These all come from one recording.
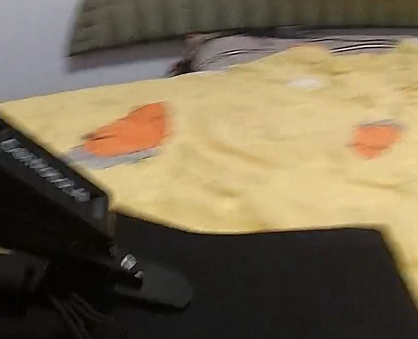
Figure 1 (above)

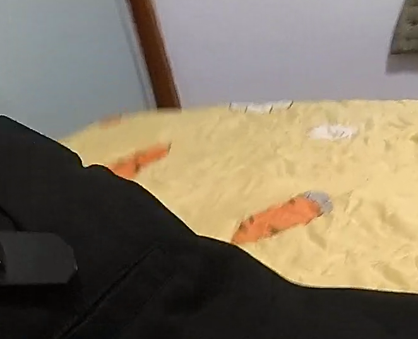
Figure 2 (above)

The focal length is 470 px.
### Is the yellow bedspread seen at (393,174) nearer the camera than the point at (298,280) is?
no

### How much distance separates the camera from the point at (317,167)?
0.48 m

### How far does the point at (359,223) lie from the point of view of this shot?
0.36 m

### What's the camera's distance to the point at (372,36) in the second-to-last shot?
1.40 m

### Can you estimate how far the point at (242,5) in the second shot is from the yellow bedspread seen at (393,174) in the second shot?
1.13 m

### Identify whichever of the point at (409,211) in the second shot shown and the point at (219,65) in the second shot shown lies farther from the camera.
the point at (219,65) in the second shot shown

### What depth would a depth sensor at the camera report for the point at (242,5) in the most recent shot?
1.43 m

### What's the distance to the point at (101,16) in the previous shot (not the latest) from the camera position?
1.36 m

